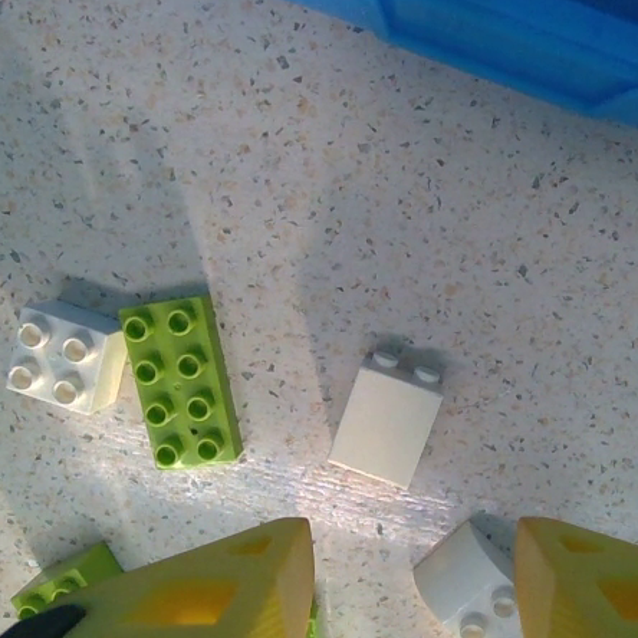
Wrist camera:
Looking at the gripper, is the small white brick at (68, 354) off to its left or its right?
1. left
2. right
1.

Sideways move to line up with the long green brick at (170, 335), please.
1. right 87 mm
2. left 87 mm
2.

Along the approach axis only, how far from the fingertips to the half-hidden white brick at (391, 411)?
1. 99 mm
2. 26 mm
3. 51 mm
1.

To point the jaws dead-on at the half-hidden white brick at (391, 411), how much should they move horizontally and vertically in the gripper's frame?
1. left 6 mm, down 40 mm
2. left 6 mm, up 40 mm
1.

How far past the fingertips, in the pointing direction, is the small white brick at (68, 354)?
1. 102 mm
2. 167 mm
1.

